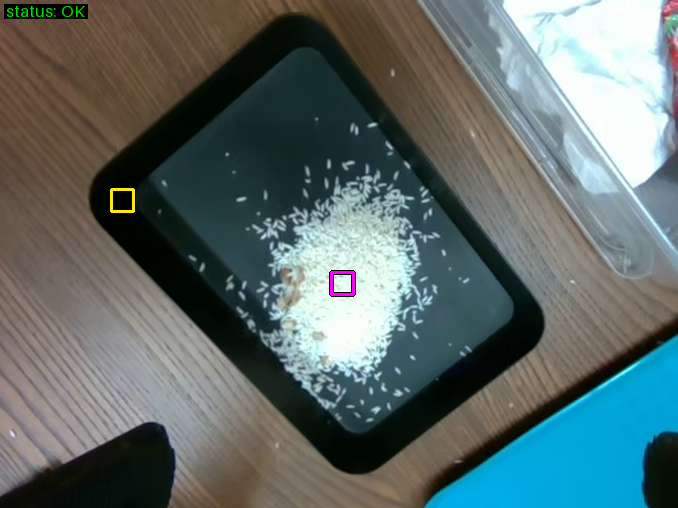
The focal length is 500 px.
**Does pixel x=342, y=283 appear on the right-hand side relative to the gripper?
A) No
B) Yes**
A)

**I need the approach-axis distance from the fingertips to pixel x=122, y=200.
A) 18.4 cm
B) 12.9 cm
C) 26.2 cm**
C)

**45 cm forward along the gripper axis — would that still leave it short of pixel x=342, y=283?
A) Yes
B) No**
B)

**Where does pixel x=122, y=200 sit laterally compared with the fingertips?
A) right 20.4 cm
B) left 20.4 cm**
B)

